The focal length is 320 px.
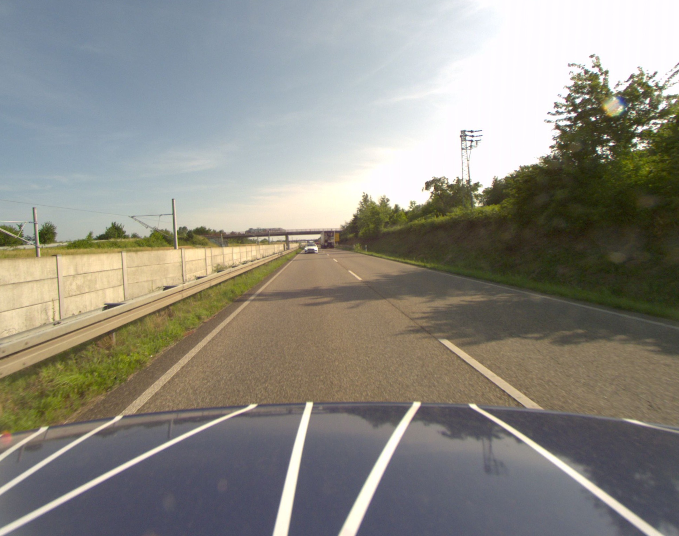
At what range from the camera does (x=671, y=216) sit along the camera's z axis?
10.5 meters

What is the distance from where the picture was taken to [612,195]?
39.1 ft

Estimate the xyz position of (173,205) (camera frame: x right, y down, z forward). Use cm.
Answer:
(-1460, -542, 2600)

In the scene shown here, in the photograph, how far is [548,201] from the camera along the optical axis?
15353 millimetres

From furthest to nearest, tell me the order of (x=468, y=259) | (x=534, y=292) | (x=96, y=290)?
(x=468, y=259) > (x=96, y=290) > (x=534, y=292)

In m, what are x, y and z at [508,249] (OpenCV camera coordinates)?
(8.43, -1.04, 17.02)

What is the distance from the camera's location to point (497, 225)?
21421mm

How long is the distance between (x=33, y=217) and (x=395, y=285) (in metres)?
32.2

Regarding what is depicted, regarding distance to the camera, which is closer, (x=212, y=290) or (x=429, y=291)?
(x=212, y=290)

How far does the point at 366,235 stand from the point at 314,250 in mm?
19815

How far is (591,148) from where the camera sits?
13124 millimetres

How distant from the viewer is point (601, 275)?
35.8 feet

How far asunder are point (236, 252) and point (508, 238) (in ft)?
126

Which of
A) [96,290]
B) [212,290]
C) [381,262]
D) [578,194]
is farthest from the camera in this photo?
[381,262]

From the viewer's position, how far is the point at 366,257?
99.0 ft

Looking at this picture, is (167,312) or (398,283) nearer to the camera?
(167,312)

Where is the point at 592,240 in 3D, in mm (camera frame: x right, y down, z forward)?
(9446, -1114, 12954)

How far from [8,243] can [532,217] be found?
7578cm

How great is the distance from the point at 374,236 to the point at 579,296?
156 feet

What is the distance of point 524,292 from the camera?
965cm

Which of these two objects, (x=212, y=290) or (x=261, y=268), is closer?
(x=212, y=290)

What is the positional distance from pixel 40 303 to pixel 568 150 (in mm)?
22865

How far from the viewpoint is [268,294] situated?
1036cm
